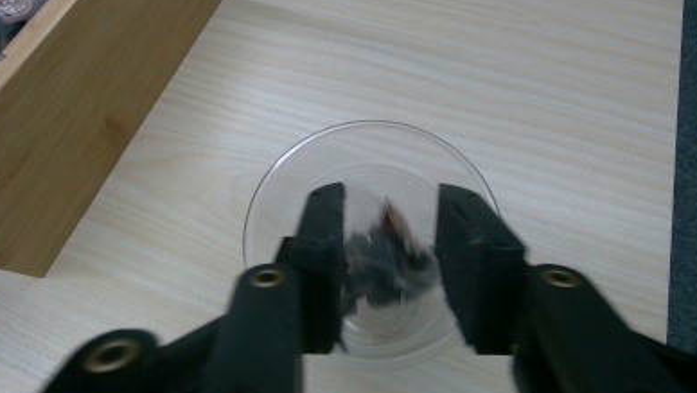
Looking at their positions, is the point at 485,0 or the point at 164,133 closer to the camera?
the point at 164,133

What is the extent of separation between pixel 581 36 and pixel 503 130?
92 millimetres

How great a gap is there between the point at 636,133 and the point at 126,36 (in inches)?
11.33

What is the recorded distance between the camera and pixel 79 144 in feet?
0.660

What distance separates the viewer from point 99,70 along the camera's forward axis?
20.0 centimetres

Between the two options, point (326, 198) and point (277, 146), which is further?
point (277, 146)

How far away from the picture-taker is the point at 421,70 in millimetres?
243

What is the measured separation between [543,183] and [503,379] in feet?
0.334

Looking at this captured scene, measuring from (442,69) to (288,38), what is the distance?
0.104 m

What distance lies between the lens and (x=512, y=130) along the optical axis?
0.728 feet

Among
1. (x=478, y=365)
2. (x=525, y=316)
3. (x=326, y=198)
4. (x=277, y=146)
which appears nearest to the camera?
(x=525, y=316)

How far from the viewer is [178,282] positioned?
0.199 metres

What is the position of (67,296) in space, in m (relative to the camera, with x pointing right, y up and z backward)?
(-0.142, -0.051, -0.199)

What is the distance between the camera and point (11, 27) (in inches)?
7.89

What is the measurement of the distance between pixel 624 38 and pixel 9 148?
0.341 meters

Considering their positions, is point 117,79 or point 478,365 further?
point 117,79

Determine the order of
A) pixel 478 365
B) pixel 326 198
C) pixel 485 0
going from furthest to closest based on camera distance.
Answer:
pixel 485 0
pixel 478 365
pixel 326 198

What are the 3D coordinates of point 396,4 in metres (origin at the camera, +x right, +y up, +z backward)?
(0.033, 0.133, -0.266)

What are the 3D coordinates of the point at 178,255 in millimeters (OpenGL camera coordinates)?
(-88, -31, -204)

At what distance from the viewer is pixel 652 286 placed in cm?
18.4

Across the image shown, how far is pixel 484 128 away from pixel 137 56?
20.1 cm

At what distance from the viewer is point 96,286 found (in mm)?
200

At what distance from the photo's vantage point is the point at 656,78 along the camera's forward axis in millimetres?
230
